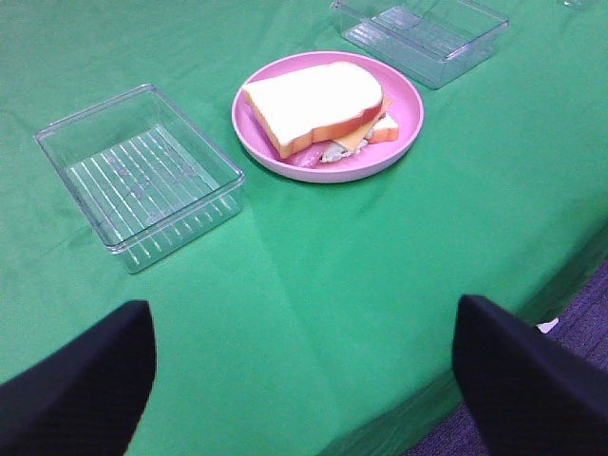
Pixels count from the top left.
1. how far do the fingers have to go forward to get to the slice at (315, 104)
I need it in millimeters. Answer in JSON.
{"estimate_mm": 396}
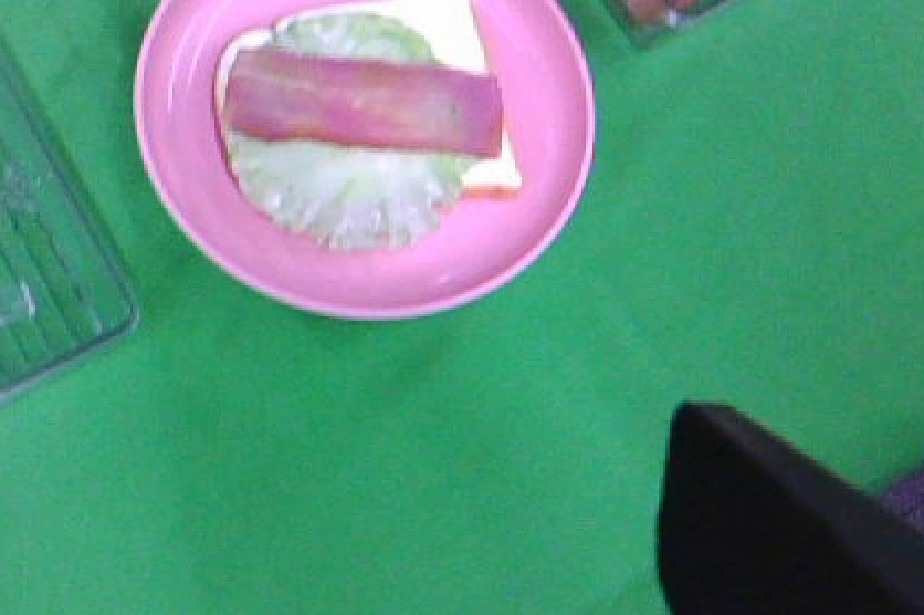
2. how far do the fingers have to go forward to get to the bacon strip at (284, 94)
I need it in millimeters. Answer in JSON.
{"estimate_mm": 378}
